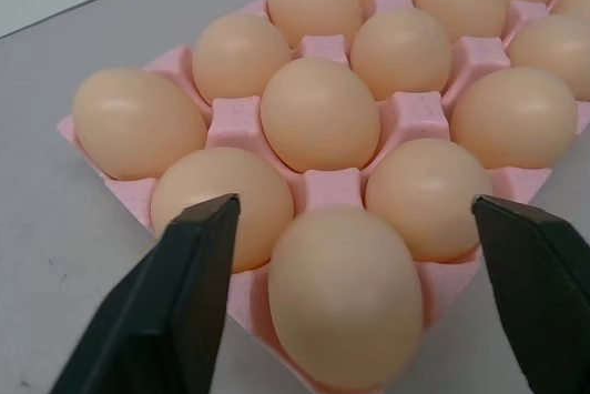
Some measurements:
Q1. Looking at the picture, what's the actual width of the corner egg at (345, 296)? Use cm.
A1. 3.7 cm

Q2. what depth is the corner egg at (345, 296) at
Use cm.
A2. 9.6 cm

